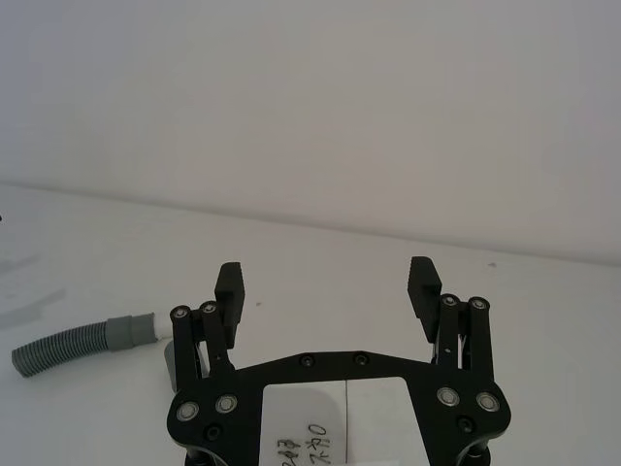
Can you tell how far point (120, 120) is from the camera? The depth is 18.0 inches.
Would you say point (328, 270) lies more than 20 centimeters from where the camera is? Yes.
